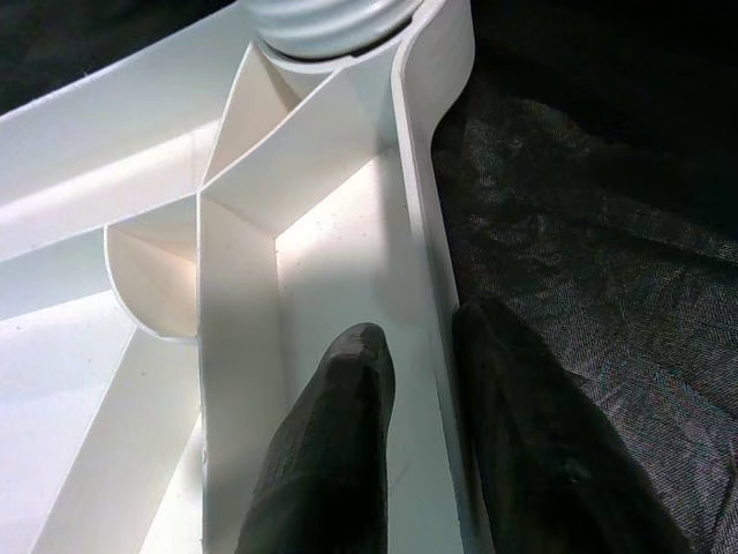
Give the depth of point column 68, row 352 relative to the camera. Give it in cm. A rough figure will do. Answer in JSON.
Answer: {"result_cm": 19}
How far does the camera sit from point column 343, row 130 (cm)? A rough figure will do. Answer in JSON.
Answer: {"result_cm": 13}
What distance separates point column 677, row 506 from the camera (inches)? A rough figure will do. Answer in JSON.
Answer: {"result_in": 4}
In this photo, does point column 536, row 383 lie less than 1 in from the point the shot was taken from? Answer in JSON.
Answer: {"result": false}
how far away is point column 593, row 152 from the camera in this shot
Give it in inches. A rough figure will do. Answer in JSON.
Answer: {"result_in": 5}
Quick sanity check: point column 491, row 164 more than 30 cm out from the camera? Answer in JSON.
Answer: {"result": false}
